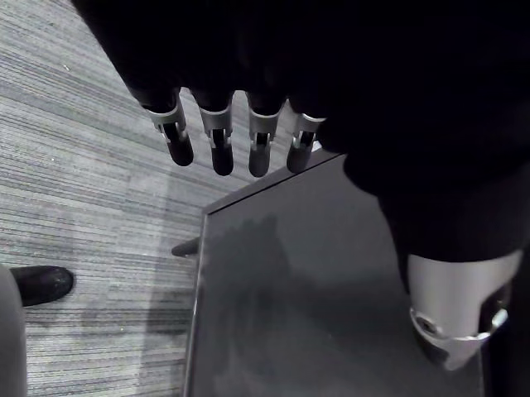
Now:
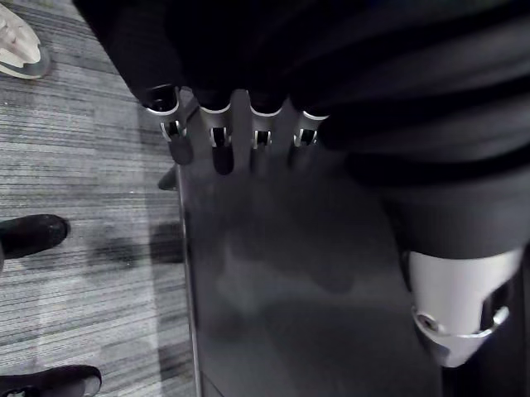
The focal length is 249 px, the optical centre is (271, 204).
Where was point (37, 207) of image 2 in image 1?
[51, 258]
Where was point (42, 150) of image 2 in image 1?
[72, 205]
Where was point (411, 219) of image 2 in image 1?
on the gripper
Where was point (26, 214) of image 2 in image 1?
[37, 264]
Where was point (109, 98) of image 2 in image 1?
[146, 167]
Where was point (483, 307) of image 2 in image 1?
on the gripper
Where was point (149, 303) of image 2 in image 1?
[132, 379]
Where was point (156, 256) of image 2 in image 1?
[152, 324]
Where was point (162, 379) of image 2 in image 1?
out of view
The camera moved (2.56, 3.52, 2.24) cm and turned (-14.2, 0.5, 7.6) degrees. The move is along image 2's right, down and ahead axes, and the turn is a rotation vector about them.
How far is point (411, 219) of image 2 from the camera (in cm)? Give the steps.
Same point in image 1: it moves with the camera, so can't triangulate
Estimated depth ≈ 6.5 cm
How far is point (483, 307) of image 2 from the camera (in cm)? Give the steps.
Same point in image 1: it moves with the camera, so can't triangulate
Estimated depth ≈ 6.7 cm
